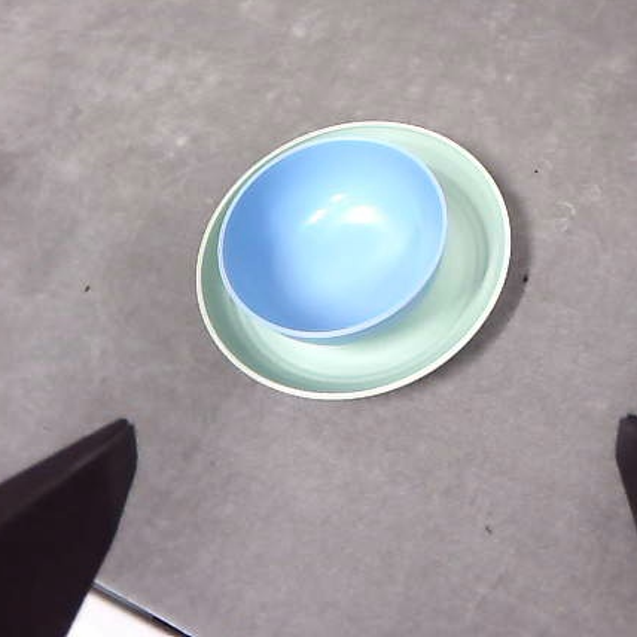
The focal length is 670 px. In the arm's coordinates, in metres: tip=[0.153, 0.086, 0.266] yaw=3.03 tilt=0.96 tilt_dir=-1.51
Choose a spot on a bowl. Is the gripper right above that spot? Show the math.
Bowl: pixel (331, 235)
Where the gripper would land: (499, 609)
Gap right in the picture ≈ -0.090 m
Gap up in the picture ≈ 0.227 m
Picture right, in the arm's axes = (cos(yaw), sin(yaw)) = (cos(3.03), sin(3.03)) = (-0.994, 0.111)
Picture up, in the arm's axes = (-sin(yaw), cos(yaw)) = (-0.111, -0.994)
Move = gap right × picture right + gap up × picture up = -0.090 × (-0.994, 0.111) + 0.227 × (-0.111, -0.994) = (0.064, -0.236) m
Target = tip + move = (0.153, 0.086) + (0.064, -0.236) = (0.217, -0.150) m
Length of the move = √(0.064² + (-0.236)²) = 0.245 m
Lined up (within 0.02 m)? 0.245 ≥ 0.02, so no
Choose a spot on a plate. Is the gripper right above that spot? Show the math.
Plate: pixel (460, 302)
Where the gripper would land: (499, 609)
Gap right in the picture ≈ -0.007 m
Gap up in the picture ≈ 0.169 m
Picture right, in the arm's axes = (cos(yaw), sin(yaw)) = (cos(3.03), sin(3.03)) = (-0.994, 0.111)
Picture up, in the arm's axes = (-sin(yaw), cos(yaw)) = (-0.111, -0.994)
Move = gap right × picture right + gap up × picture up = -0.007 × (-0.994, 0.111) + 0.169 × (-0.111, -0.994) = (-0.012, -0.169) m
Target = tip + move = (0.153, 0.086) + (-0.012, -0.169) = (0.141, -0.083) m
Length of the move = √((-0.012)² + (-0.169)²) = 0.169 m
Lined up (within 0.02 m)? 0.169 ≥ 0.02, so no
